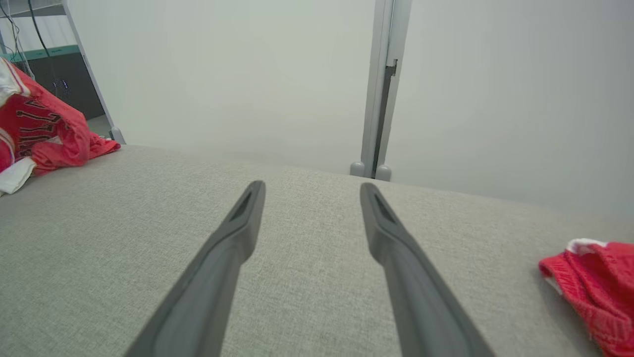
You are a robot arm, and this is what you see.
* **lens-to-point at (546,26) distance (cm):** 41
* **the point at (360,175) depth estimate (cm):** 66
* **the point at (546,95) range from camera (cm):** 45
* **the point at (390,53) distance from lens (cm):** 52
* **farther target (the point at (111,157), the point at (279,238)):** point at (111,157)
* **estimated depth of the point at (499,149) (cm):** 53
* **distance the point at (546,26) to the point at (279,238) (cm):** 58
